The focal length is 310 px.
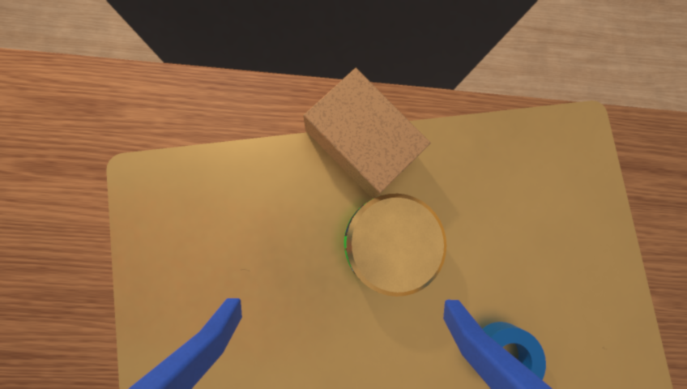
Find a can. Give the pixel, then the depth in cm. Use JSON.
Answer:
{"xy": [395, 245], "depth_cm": 25.7}

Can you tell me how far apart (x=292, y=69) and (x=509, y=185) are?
0.852 meters

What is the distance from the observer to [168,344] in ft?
0.880

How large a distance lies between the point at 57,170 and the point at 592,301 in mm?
508

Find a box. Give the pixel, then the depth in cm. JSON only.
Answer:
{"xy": [364, 133], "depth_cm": 26.0}

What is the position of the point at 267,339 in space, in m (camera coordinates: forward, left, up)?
(0.275, 0.066, -0.127)

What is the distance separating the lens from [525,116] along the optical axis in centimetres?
31.8

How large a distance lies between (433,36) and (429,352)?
29.70 inches

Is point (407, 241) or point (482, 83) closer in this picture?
point (407, 241)

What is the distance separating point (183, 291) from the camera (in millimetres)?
274

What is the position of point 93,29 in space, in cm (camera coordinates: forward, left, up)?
(120.3, 95.8, 63.2)

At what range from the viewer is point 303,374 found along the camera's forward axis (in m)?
0.273

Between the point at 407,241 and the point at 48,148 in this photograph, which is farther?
the point at 48,148

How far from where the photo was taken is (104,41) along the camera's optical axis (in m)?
1.200

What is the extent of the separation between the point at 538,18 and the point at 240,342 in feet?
5.505

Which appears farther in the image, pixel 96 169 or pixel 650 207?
pixel 650 207

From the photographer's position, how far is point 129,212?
27.8cm

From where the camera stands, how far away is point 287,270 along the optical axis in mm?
283

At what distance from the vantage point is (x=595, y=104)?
32.5 cm
